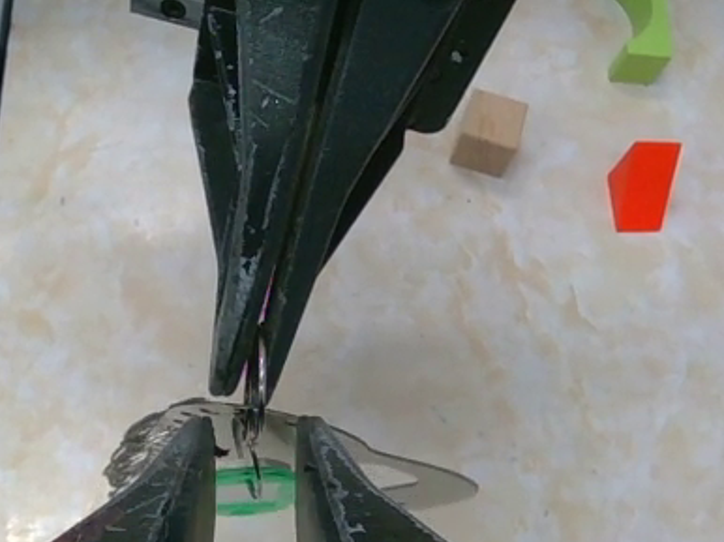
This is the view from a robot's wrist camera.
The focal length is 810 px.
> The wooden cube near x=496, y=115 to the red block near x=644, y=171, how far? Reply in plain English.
I get 8.2 cm.
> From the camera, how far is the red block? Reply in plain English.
Close to 41.9 cm.
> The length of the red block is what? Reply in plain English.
That's around 4.8 cm.
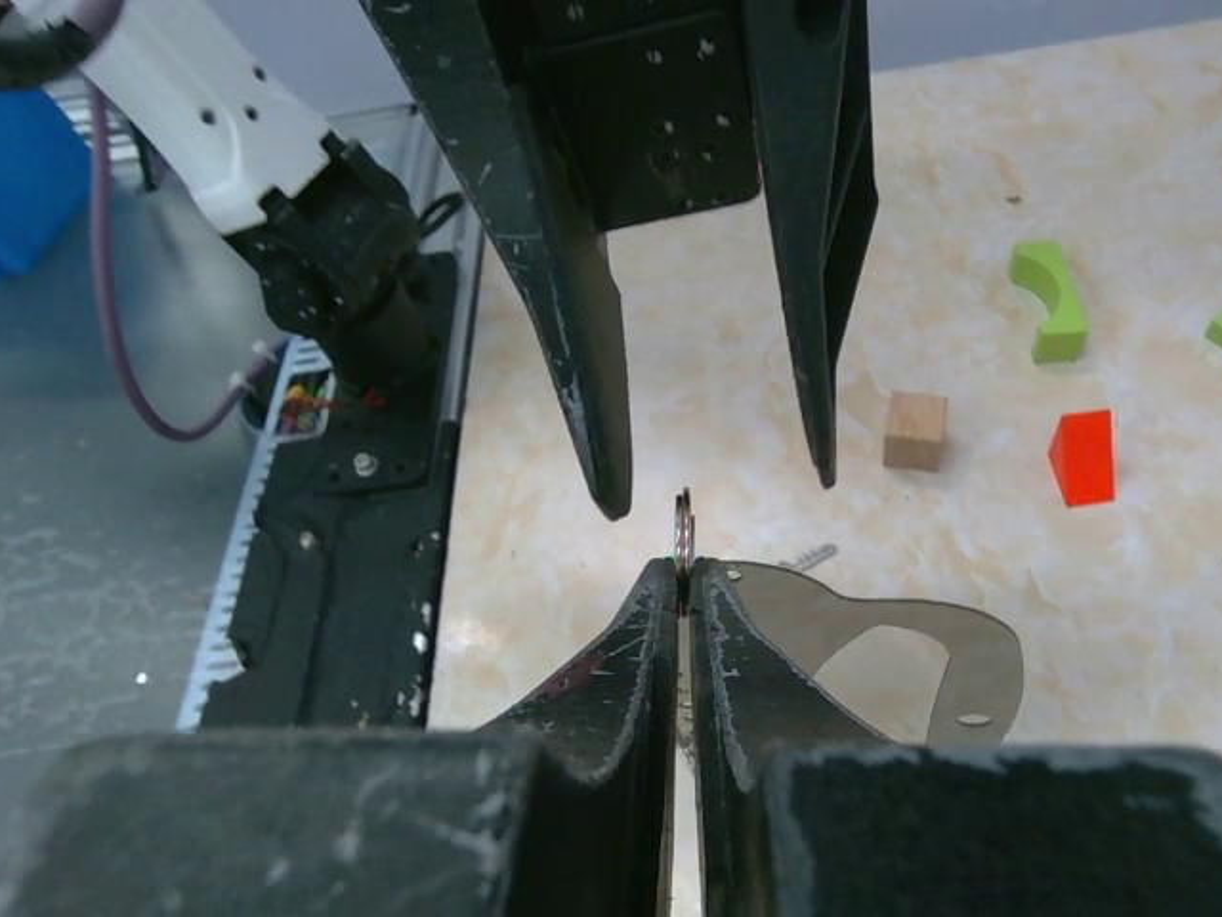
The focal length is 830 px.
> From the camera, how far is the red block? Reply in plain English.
Close to 41.8 cm.
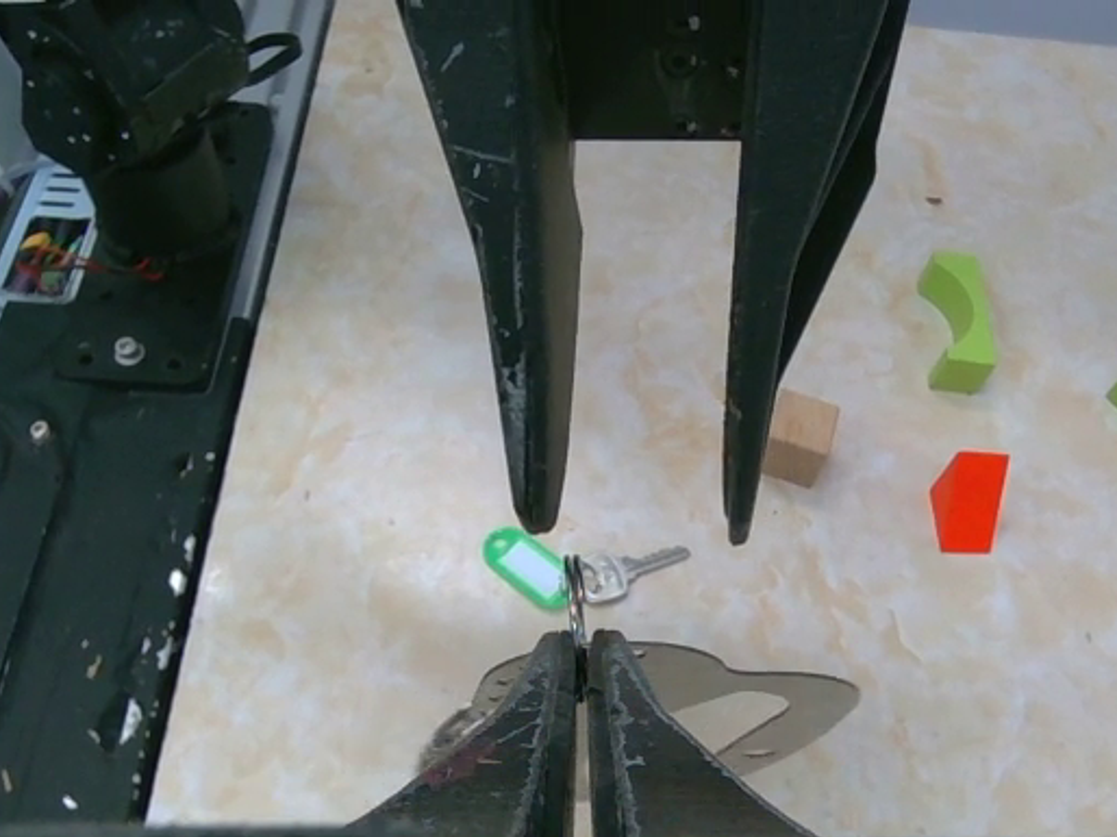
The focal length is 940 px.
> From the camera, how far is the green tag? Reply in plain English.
Close to 41.9 cm.
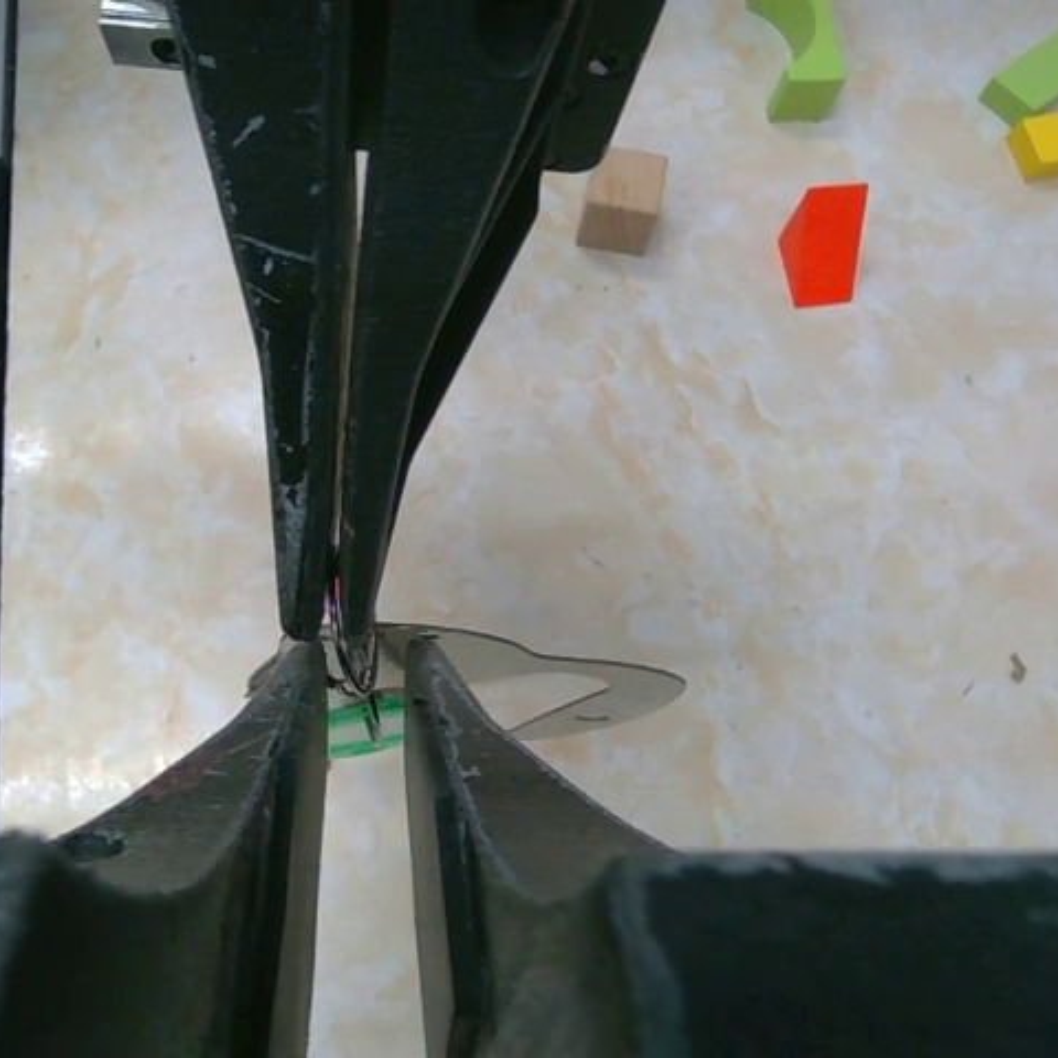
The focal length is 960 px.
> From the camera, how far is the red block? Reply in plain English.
Close to 38.8 cm.
